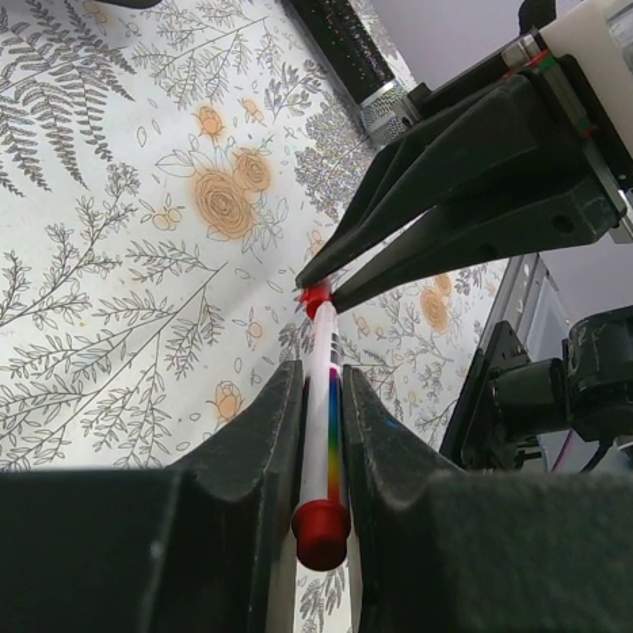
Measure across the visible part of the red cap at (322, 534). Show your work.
Physical span ≈ 1.1 cm
Edges: (317, 500), (328, 569)
Apparent span = √((328 - 317)² + (569 - 500)²) = 70 px
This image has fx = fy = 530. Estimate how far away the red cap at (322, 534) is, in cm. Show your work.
Distance from the camera = focal length · physical span / apparent span = 530 · 1.1 / 70 = 8.3 cm
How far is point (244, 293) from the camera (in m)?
0.303
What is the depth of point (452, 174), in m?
0.191
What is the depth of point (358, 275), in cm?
23.6
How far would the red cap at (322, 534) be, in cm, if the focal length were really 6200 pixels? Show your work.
Distance from the camera = focal length · physical span / apparent span = 6200 · 1.1 / 70 = 97.4 cm
